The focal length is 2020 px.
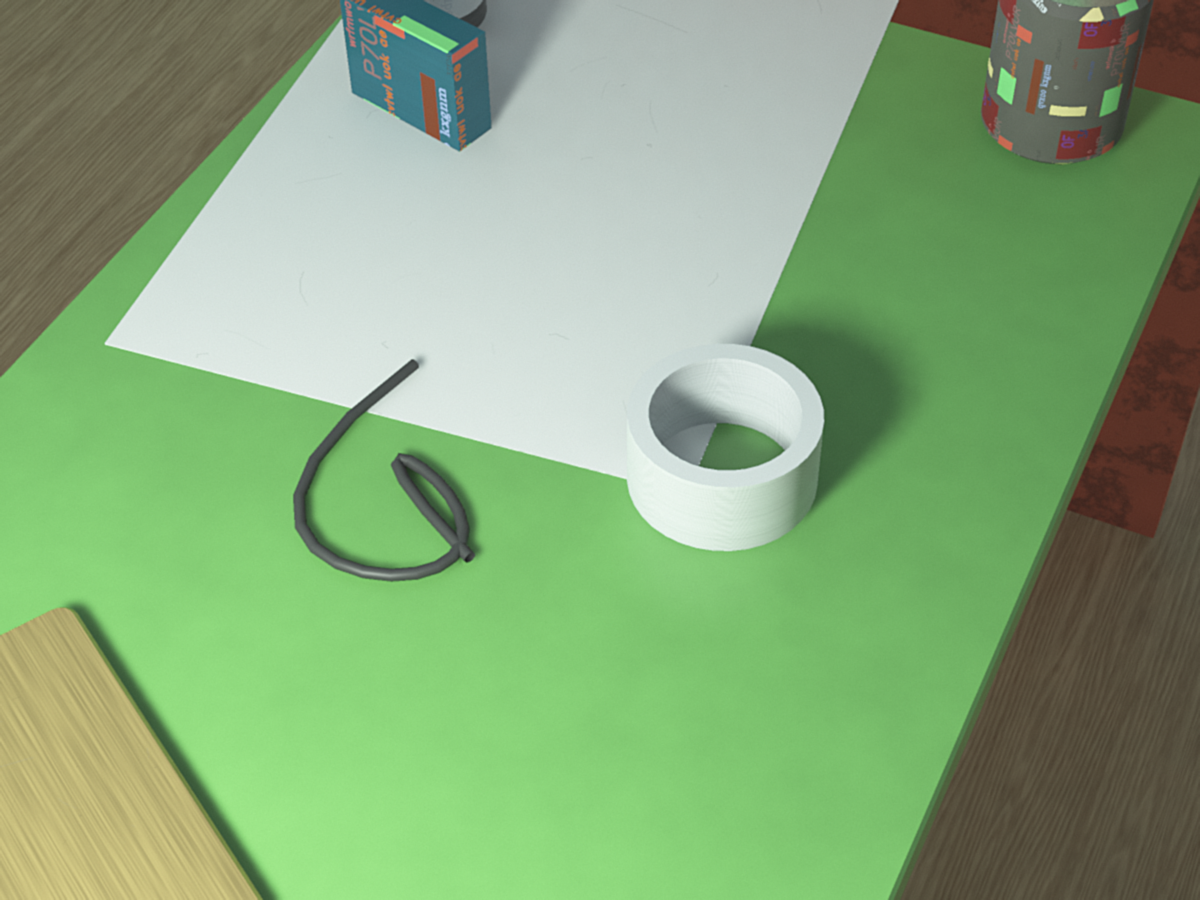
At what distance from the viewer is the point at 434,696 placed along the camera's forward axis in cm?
94.4

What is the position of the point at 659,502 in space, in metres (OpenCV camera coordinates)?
(0.029, 0.026, 0.992)

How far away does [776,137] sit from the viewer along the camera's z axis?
1.214 meters

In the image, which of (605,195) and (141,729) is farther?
(605,195)

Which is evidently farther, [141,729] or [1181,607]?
[1181,607]

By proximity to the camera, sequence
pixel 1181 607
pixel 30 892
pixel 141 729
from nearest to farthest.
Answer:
pixel 30 892 → pixel 141 729 → pixel 1181 607

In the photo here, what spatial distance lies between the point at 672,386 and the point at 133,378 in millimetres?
295

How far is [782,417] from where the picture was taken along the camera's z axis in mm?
1031

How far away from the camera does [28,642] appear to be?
95.3cm

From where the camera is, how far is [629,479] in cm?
101.7

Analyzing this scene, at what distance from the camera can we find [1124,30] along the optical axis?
112.3 centimetres

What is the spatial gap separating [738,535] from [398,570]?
0.168 m

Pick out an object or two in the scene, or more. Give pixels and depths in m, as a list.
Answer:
- box [419, 67]: 1.183 m

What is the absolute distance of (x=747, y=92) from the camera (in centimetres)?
124.3

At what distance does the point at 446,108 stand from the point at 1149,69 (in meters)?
0.704

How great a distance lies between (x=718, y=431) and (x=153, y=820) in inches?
13.90

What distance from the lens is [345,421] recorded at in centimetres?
105.3

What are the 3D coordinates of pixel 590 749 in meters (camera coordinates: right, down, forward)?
(-0.004, 0.137, 0.923)
